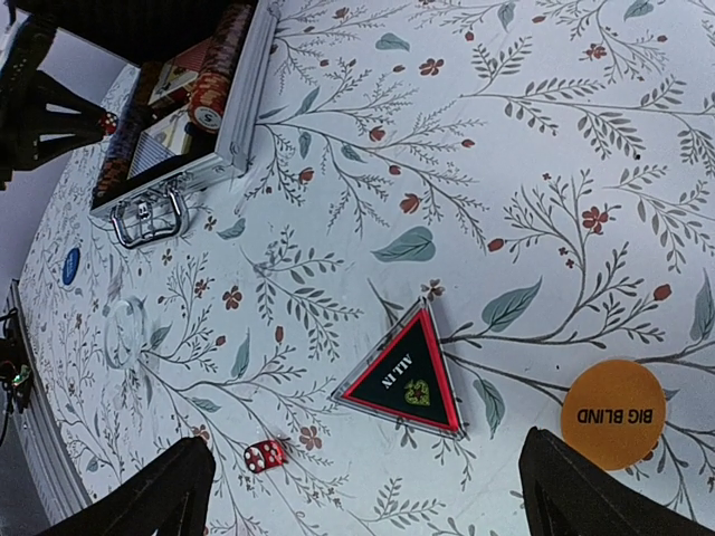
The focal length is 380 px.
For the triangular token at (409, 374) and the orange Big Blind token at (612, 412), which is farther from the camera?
The triangular token.

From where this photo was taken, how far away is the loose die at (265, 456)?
18.3 cm.

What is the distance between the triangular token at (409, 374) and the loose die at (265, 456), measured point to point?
9.0 cm.

